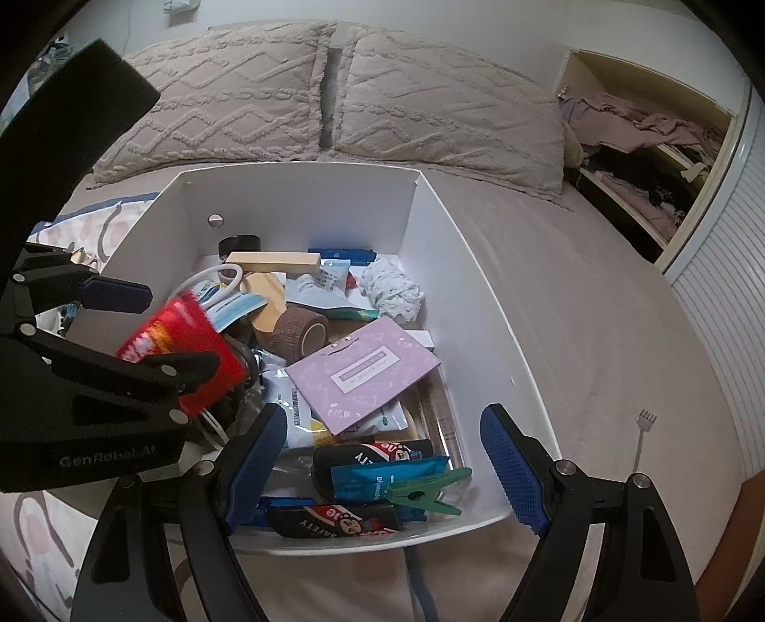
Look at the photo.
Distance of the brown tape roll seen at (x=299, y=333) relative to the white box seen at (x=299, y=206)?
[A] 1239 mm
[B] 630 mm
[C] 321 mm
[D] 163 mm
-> [D]
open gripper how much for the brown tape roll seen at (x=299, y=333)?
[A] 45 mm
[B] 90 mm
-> [A]
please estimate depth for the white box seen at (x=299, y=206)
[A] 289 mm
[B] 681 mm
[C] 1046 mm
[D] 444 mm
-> [A]
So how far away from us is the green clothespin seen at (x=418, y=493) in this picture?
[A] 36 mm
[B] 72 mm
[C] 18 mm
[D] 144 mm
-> [D]
